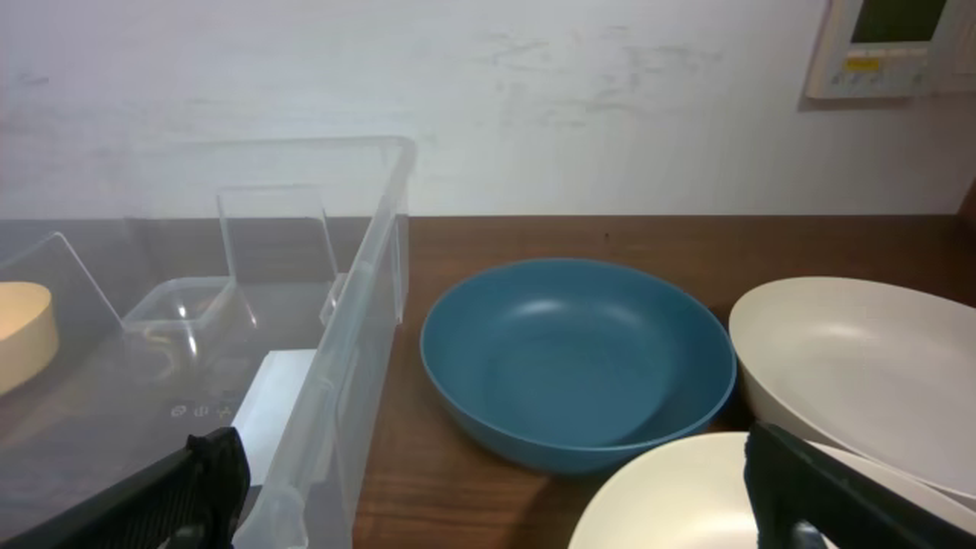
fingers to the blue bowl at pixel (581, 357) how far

About 292 millimeters from the blue bowl at pixel (581, 357).

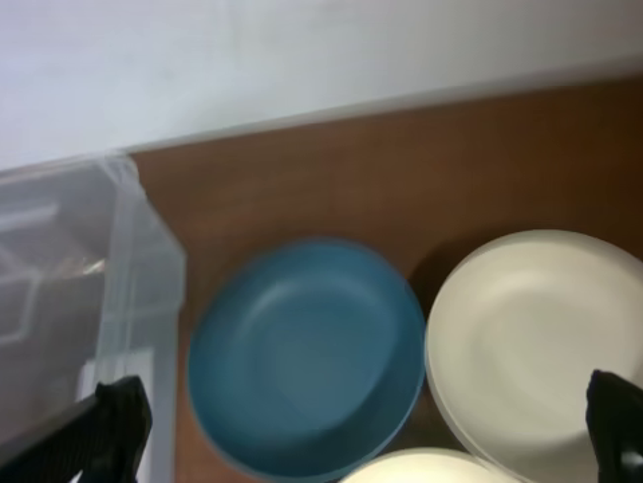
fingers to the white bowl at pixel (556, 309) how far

About 356 millimeters from the white bowl at pixel (556, 309).

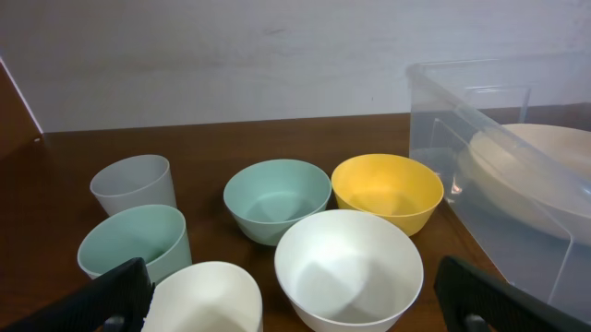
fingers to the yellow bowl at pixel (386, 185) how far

About 317 millimeters from the yellow bowl at pixel (386, 185).

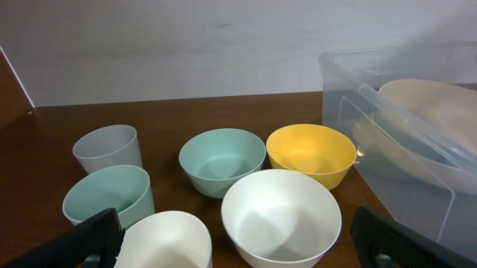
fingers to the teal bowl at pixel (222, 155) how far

About 299 millimeters from the teal bowl at pixel (222, 155).

